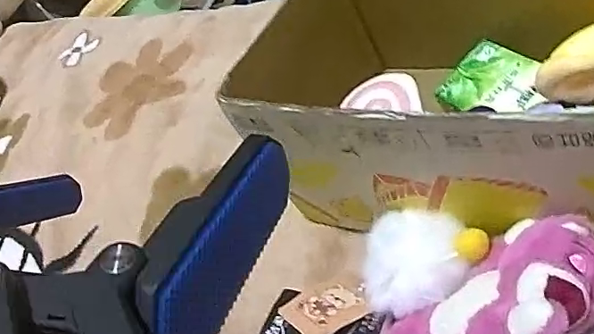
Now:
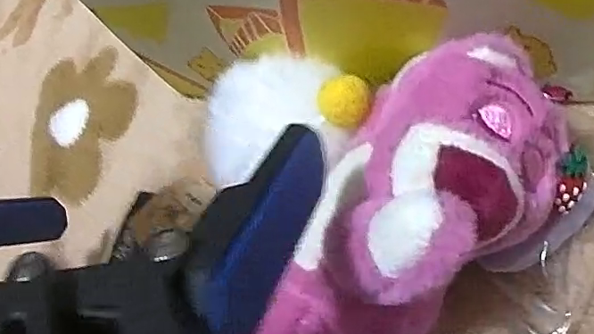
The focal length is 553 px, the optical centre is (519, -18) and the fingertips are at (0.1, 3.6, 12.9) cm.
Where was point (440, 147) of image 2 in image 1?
[548, 276]
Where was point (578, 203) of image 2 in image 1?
out of view
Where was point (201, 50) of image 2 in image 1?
[350, 196]
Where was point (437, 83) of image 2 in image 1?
[545, 241]
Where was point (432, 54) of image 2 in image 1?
[538, 223]
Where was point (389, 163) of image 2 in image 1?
[514, 284]
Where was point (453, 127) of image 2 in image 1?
[555, 265]
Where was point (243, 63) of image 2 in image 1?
[393, 212]
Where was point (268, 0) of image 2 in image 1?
[428, 178]
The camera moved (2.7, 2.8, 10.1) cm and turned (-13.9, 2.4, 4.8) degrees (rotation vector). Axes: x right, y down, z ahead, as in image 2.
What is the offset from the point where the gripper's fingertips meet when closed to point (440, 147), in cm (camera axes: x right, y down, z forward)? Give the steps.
Same point in image 1: (548, 276)
Lens distortion: too large to triangulate
Depth ≈ 11.4 cm
Right of the camera = (x - centre x) * depth / focal length = (440 - 519) * 11.4 / 553 = -1.6 cm
Down from the camera = (y - centre y) * depth / focal length = (147 - (-18)) * 11.4 / 553 = 3.4 cm
Offset = (right, down, depth) - fingertips = (-1.6, 3.4, 11.4) - (0.1, 3.6, 12.9) = (-1.7, -0.2, -1.5) cm
Between the fingers? yes
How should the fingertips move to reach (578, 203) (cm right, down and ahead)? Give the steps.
Same point in image 1: out of view, so can't triangulate
Depth ≈ 14.3 cm
Right of the camera ≈ 1.6 cm
Down from the camera ≈ 6.1 cm
Offset = (right, down, depth) - fingertips = (1.6, 6.1, 14.3) - (0.1, 3.6, 12.9) = (1.5, 2.5, 1.4) cm
Between the fingers? no
